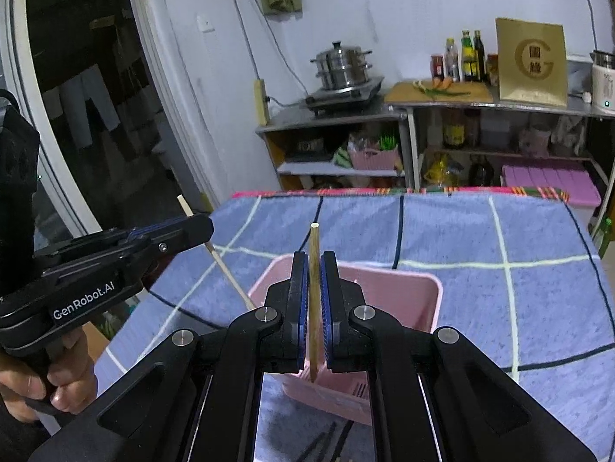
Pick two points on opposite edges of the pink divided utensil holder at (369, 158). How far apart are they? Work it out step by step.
Physical size: about 21.8 cm
Edges: (351, 161), (399, 158)
Apparent size = sqrt((399 - 351)^2 + (161 - 158)^2) = 48 px
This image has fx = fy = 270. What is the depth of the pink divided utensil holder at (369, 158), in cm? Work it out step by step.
Depth = focal length * physical size / apparent size = 270 * 21.8 / 48 = 122.6 cm
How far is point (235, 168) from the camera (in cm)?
124.7
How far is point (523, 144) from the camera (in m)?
1.009
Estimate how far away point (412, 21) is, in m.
1.102
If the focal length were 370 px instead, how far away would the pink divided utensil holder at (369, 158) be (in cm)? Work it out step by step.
Depth = focal length * physical size / apparent size = 370 * 21.8 / 48 = 168.0 cm
